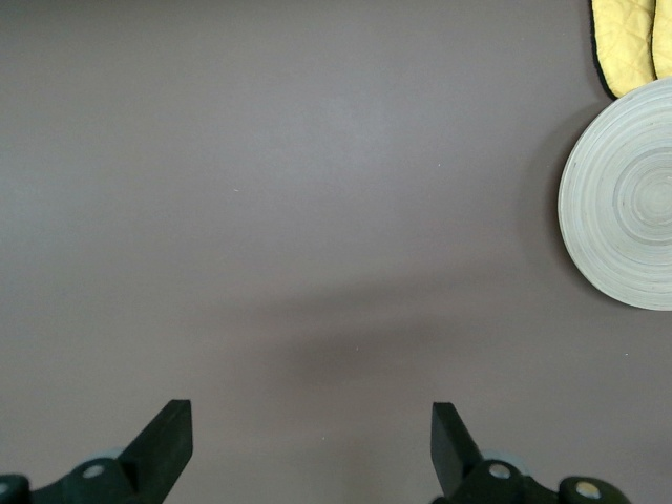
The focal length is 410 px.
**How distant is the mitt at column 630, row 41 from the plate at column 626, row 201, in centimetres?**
19.8 centimetres

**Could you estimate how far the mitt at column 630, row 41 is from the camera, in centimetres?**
50.5 centimetres

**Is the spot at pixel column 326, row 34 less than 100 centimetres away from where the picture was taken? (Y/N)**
Y

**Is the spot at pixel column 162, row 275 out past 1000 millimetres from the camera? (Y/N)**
N

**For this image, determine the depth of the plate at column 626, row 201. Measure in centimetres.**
53.0 centimetres

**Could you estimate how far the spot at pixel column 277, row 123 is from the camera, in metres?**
0.541 metres

